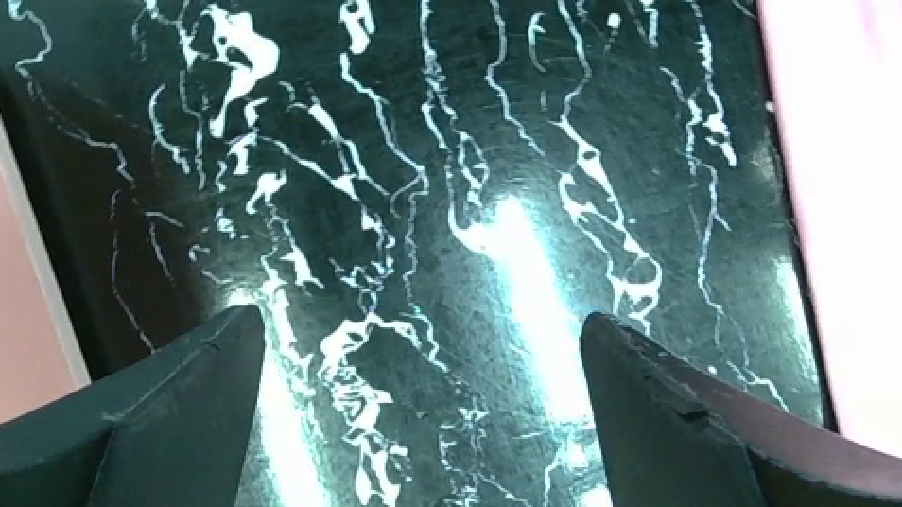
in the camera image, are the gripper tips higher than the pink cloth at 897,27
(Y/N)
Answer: N
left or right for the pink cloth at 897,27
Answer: right
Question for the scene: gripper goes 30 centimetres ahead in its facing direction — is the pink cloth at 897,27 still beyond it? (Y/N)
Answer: N
